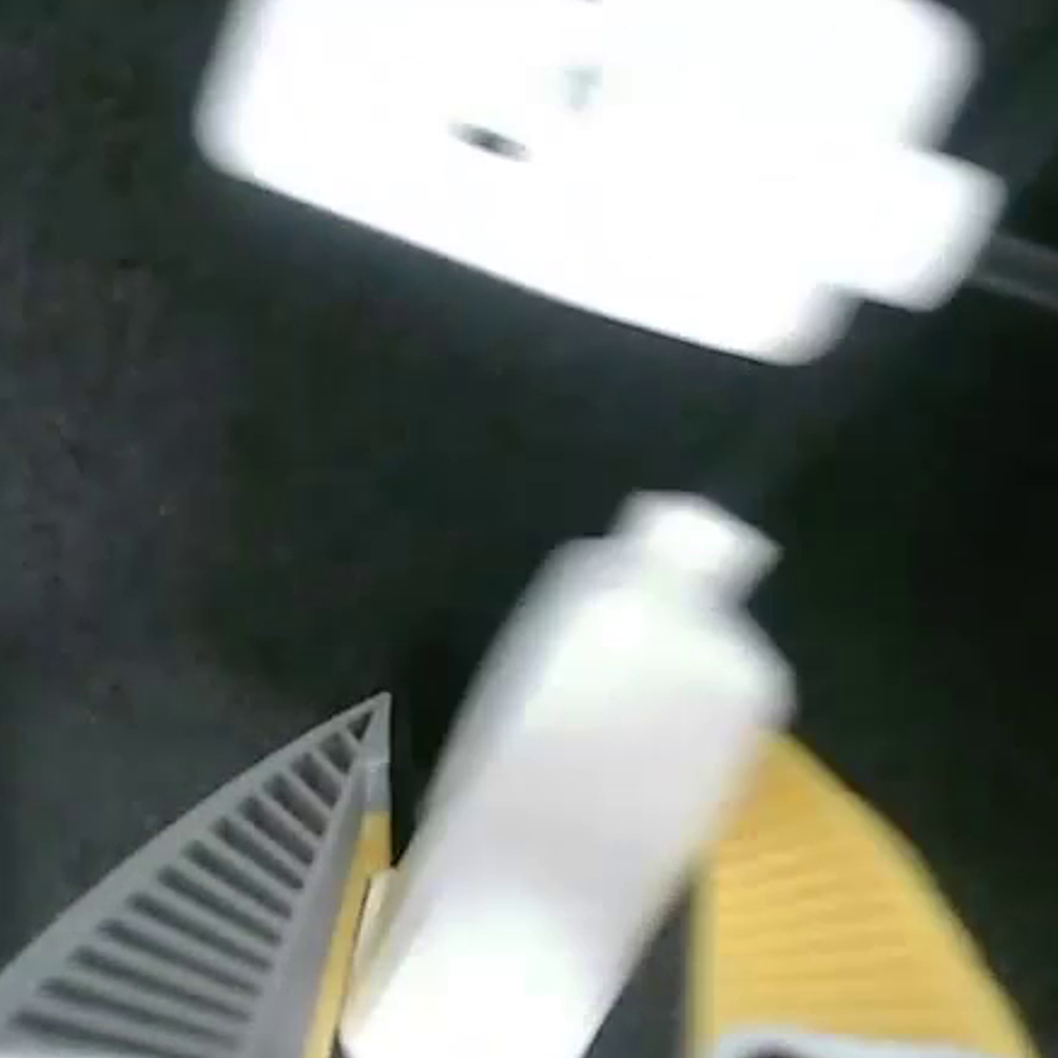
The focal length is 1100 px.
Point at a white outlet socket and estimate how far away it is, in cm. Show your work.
Location: (608, 146)
Edges: (233, 175), (991, 175)
Size in the image = 991 - 233 = 758 px
Physical size ≈ 7.0 cm
Depth = focal length × physical size / size in the image = 1100 × 7.0 / 758 = 10.2 cm
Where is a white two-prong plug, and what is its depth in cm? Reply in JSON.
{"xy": [560, 887], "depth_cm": 9.9}
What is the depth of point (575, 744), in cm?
9.5
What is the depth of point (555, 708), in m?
0.094
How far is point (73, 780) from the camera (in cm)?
13.0
